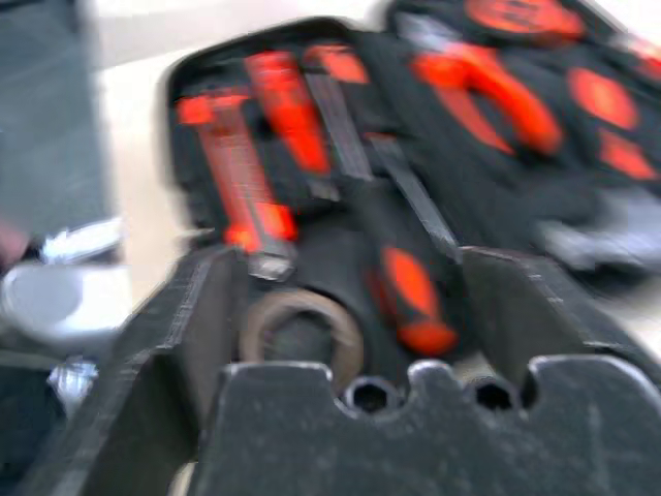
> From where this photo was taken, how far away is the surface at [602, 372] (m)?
0.053 meters
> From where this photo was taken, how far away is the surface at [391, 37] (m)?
0.270 meters
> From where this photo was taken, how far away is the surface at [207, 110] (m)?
0.256 meters
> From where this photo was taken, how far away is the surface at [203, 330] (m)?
0.072 meters
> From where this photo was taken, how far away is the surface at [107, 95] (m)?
0.301 meters
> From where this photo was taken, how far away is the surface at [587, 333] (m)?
0.062 meters
